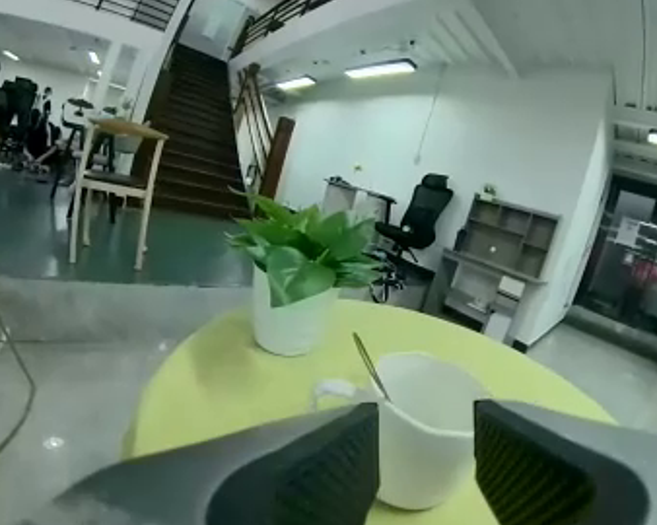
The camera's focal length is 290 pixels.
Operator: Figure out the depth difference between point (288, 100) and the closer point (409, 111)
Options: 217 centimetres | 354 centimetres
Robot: 217 centimetres
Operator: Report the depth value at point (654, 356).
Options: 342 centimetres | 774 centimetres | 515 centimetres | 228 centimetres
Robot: 228 centimetres
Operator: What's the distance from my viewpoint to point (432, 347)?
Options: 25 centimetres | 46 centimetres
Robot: 46 centimetres
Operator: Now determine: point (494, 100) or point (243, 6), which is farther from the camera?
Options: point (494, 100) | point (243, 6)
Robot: point (243, 6)
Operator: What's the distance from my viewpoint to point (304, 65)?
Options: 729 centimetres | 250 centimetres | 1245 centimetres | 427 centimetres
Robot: 427 centimetres
